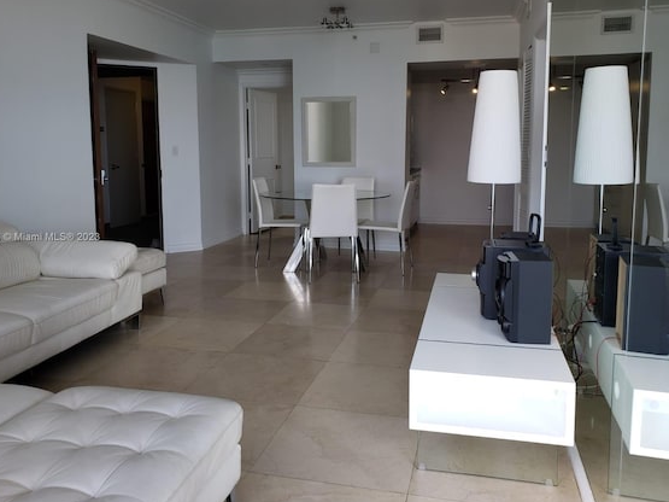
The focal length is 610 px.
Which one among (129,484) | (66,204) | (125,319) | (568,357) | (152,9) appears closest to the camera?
(129,484)

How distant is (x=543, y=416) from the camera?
2065 millimetres

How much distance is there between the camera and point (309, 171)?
746 centimetres

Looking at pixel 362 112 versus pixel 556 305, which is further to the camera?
pixel 362 112

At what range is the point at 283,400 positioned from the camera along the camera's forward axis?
293 cm

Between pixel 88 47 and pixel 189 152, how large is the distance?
1.74 m

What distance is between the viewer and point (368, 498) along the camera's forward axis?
2114 millimetres

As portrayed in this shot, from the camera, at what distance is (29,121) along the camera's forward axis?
14.6 ft

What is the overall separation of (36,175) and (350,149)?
3.73 metres

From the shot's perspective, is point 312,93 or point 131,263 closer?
point 131,263

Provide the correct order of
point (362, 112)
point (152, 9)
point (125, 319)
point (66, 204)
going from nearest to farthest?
1. point (125, 319)
2. point (66, 204)
3. point (152, 9)
4. point (362, 112)

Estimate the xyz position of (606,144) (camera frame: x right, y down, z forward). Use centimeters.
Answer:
(93, -37, 207)

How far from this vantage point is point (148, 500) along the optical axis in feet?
4.65

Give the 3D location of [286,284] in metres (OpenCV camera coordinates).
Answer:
(-0.43, 0.30, 5.42)

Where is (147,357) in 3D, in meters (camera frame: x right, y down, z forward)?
(-1.09, 0.62, 3.54)

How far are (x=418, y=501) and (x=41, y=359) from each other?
2066 millimetres

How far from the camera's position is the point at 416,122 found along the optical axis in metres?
9.60

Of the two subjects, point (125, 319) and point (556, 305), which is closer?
point (556, 305)

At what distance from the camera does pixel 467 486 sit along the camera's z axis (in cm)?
219

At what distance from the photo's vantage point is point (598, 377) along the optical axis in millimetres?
2120

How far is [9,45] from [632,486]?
452 centimetres

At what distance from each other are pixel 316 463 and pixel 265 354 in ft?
4.29

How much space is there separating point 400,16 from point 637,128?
5286 millimetres
